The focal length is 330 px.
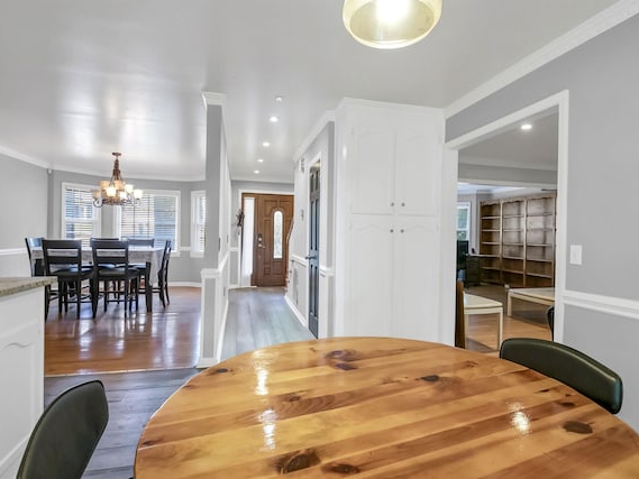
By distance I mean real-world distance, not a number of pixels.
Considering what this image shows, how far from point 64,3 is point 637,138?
3155 mm

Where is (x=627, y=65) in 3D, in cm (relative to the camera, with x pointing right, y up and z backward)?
(163, 92, -167)

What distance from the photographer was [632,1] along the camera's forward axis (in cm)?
163

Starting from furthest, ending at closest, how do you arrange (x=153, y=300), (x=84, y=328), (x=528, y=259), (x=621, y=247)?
(x=528, y=259) > (x=153, y=300) > (x=84, y=328) > (x=621, y=247)

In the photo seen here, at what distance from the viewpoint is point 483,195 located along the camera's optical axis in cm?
898

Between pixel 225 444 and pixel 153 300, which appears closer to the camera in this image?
pixel 225 444

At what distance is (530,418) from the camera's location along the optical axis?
795 millimetres

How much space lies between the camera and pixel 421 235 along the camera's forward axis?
3.21 meters

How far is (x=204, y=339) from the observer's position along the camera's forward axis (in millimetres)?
3011

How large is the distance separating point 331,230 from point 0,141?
16.5ft

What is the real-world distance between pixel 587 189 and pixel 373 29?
1580mm

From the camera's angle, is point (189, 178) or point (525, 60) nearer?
point (525, 60)

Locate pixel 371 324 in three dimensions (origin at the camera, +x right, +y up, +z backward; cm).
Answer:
(49, -81, -310)

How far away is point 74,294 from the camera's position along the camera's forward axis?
16.7 ft

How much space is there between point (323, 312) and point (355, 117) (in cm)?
197

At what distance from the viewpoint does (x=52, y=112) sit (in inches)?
146

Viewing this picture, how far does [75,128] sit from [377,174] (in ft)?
12.5

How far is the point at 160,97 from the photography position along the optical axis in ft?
10.4

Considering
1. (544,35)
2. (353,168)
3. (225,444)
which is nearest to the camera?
(225,444)

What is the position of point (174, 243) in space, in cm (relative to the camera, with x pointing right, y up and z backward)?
(-325, -10, -764)

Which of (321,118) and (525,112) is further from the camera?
(321,118)

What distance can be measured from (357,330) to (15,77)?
11.9 ft

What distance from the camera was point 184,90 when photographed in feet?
9.82
